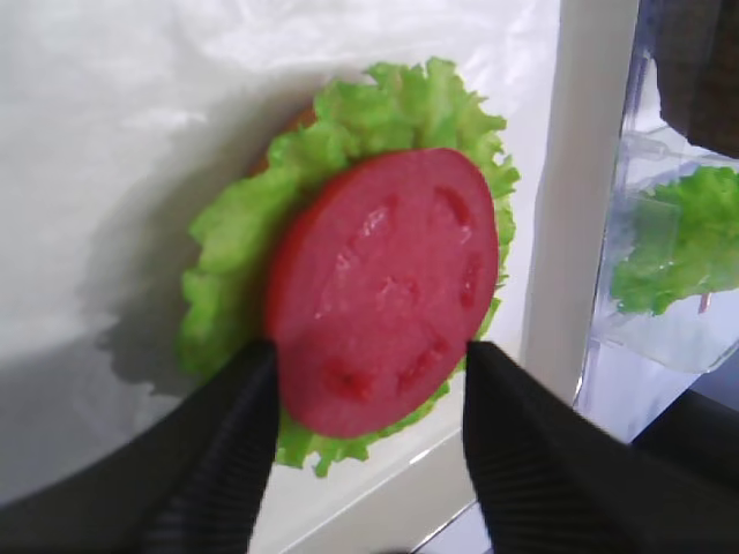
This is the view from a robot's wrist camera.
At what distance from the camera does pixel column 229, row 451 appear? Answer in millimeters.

83 mm.

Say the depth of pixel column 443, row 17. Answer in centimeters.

16.8 cm.

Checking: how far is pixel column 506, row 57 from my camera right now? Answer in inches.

7.5 in.

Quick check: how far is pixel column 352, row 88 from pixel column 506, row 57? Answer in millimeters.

87 mm.

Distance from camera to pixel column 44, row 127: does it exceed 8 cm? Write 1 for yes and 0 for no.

1

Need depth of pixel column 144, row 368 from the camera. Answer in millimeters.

142 mm.

